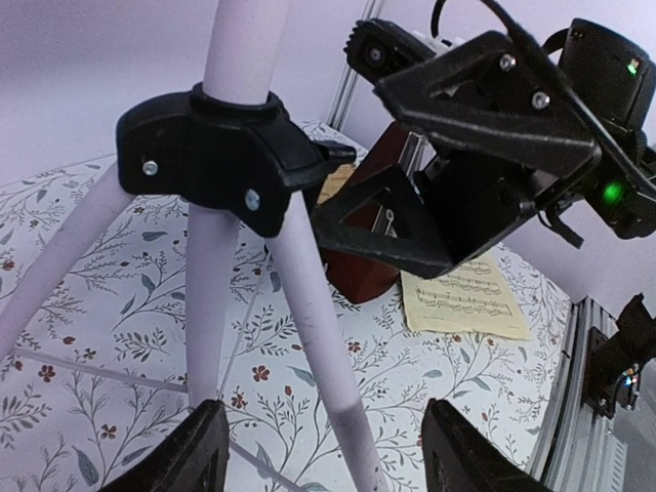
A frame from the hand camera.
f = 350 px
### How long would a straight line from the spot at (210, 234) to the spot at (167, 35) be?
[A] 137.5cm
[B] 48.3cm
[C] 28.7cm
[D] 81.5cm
B

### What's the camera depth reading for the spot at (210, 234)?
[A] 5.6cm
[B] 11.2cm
B

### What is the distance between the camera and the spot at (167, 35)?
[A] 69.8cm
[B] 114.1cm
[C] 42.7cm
C

